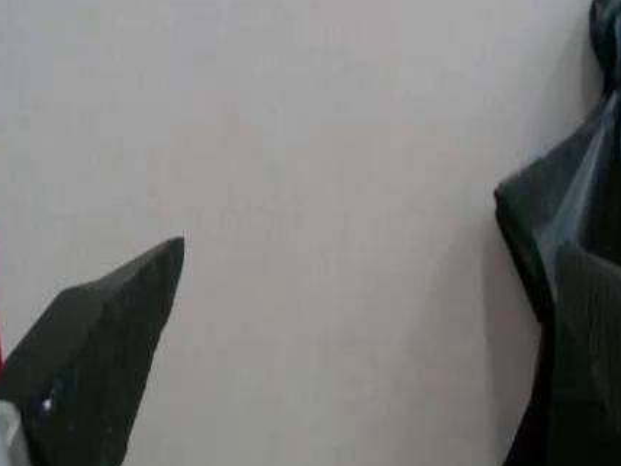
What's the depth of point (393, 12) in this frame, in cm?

41.7cm.

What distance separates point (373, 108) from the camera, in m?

Depth: 0.430m.

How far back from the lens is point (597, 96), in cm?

Somewhere near 42.6cm.

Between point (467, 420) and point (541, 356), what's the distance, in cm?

Around 12.2cm.

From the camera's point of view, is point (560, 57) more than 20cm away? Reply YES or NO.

YES.

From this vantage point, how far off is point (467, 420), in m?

I'd say 0.473m.

